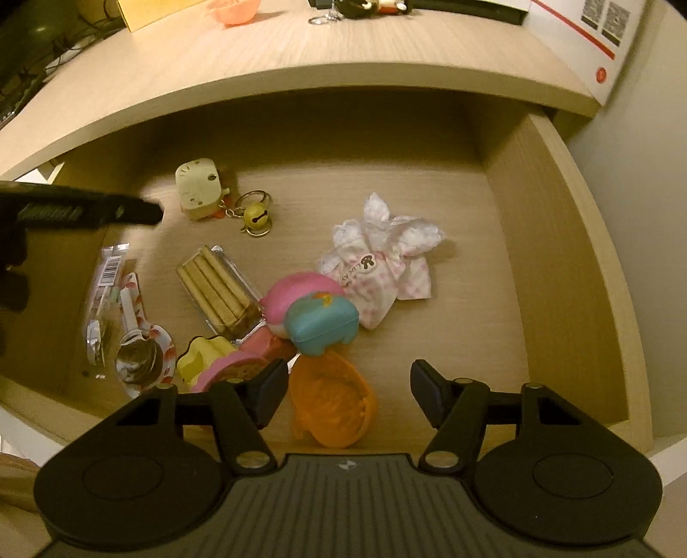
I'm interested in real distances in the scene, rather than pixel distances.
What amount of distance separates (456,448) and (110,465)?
2.90 inches

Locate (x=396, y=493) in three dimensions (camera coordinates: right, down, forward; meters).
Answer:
(0.008, 0.035, 0.048)

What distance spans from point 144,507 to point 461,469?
0.060m

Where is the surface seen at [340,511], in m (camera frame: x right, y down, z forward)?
(-0.002, 0.035, 0.044)

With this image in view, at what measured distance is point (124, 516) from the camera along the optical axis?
1.31 inches

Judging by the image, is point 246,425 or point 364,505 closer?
point 364,505

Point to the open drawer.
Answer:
(554, 241)

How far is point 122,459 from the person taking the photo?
0.156 feet

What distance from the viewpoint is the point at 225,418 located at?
72 mm

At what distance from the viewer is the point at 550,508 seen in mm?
38

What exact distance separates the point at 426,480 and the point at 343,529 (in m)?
0.019

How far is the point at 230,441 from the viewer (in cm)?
6.3

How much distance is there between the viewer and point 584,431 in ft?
0.186

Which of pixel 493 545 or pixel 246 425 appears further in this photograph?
pixel 246 425

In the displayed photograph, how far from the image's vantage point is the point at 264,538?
1.45 inches

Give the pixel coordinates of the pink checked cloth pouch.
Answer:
(382,262)

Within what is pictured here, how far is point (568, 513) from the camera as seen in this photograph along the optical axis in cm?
3.5

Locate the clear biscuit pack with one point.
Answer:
(219, 290)

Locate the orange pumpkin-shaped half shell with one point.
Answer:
(331, 406)
